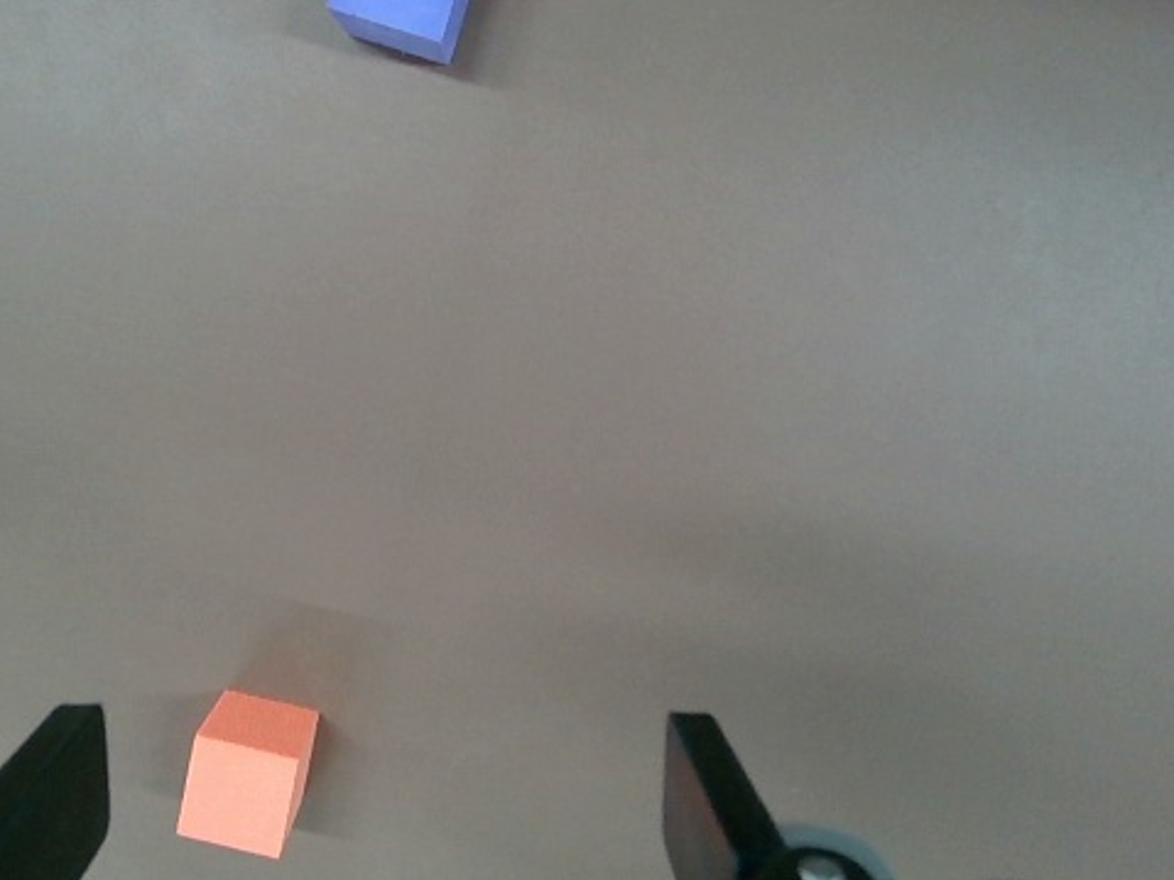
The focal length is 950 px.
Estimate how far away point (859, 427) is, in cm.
53.9
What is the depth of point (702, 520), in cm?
55.2
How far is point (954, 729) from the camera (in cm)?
56.2
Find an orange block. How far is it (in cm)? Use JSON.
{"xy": [251, 748], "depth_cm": 53.0}
